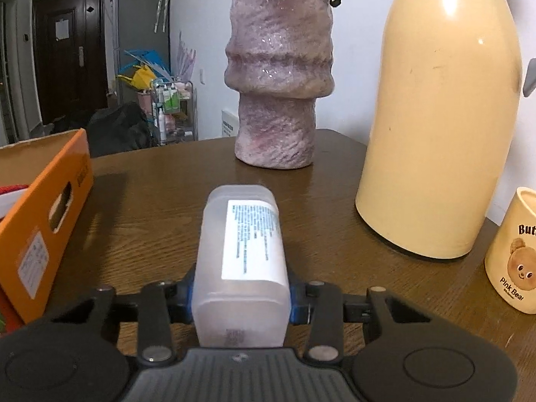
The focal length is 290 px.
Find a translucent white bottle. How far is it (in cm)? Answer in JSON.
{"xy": [241, 304], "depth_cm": 9.3}
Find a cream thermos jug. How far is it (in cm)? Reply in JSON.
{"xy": [451, 69], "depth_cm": 14.3}
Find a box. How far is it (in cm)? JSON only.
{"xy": [27, 267], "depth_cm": 14.0}
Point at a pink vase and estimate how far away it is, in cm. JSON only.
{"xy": [279, 49], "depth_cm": 26.7}
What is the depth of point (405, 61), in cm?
17.0
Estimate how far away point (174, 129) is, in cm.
180.0
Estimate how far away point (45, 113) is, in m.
3.570
